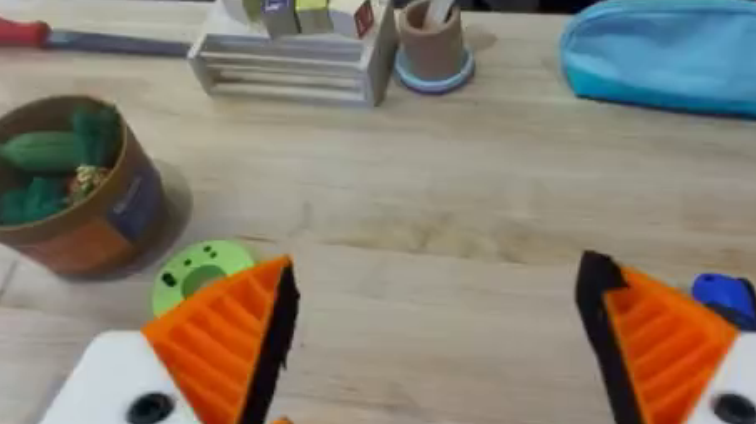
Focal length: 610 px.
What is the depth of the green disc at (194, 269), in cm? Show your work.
Real size ≈ 7.8 cm
Opposite edges: (153, 293), (239, 245)
Size in the image = √((239 - 153)² + (293 - 245)²) = 98 px
Distance = focal length × real size / size in the image = 610 × 7.8 / 98 = 48.6 cm
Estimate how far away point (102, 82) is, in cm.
66.3
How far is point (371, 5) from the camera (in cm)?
58.7
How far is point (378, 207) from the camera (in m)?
0.546
